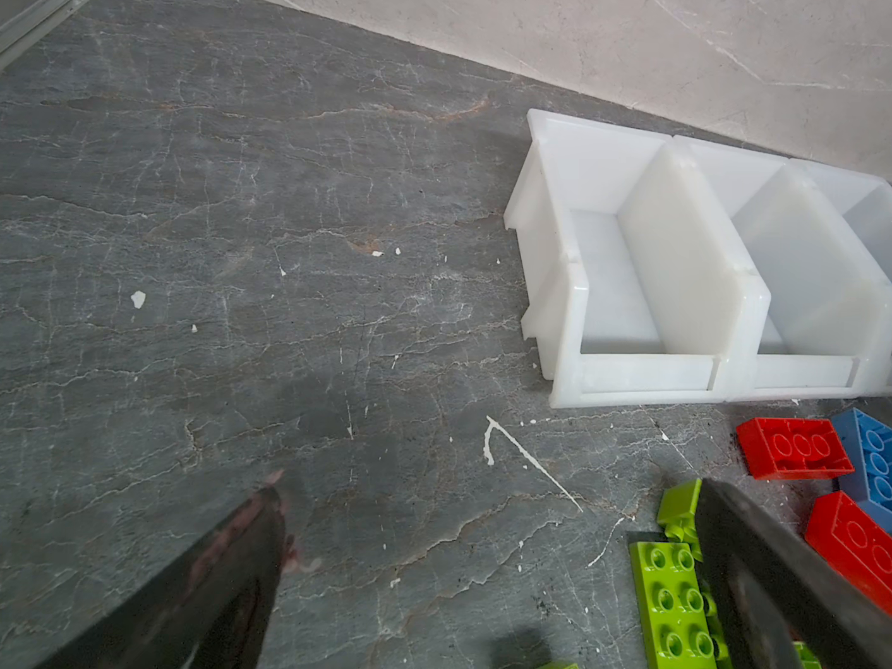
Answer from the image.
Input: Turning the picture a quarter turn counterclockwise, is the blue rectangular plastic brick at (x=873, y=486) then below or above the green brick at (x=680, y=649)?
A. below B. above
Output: B
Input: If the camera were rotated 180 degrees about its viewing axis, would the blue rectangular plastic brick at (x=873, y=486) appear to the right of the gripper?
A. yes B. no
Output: B
